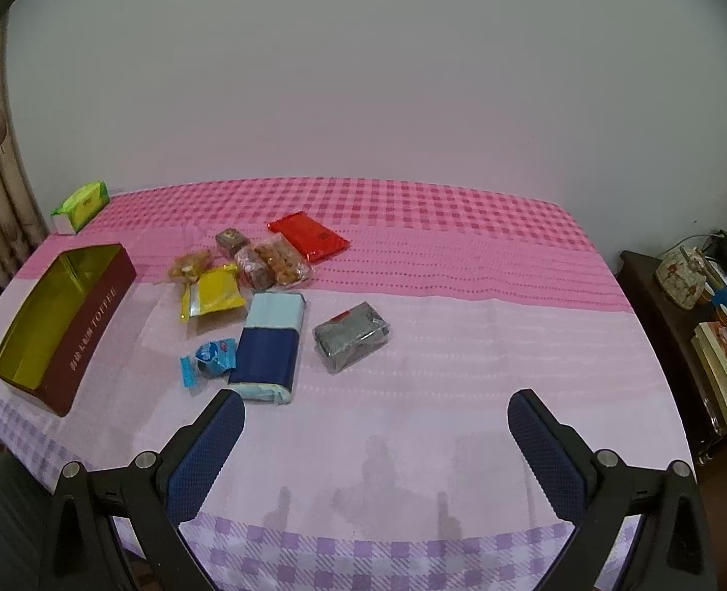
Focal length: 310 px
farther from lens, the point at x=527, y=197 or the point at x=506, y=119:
The point at x=527, y=197.
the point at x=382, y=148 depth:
50 cm.
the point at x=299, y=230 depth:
40 cm.
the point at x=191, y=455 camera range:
7 cm.
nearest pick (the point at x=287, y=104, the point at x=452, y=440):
The point at x=452, y=440.
